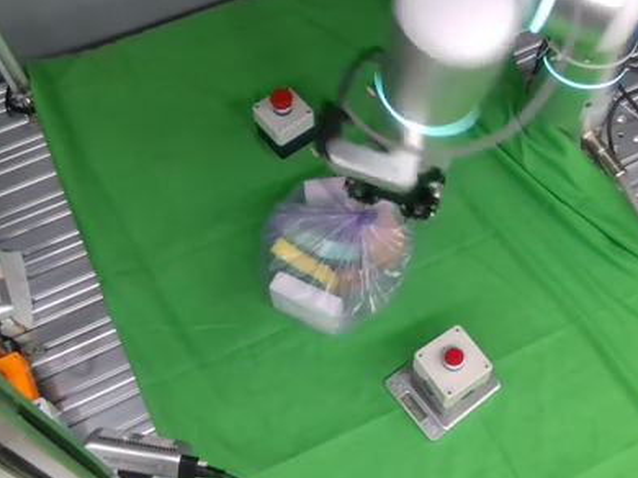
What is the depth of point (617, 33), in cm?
65.0
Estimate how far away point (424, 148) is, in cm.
70.2
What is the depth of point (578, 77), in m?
1.066
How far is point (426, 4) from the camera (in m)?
0.534
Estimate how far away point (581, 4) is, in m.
0.638
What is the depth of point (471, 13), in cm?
53.3
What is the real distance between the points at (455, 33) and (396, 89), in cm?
10.8
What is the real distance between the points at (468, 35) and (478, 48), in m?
0.015
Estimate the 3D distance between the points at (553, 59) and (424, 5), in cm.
58.8
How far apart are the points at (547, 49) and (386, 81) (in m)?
0.517
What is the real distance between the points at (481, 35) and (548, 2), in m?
0.137
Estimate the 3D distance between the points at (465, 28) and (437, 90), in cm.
7.7
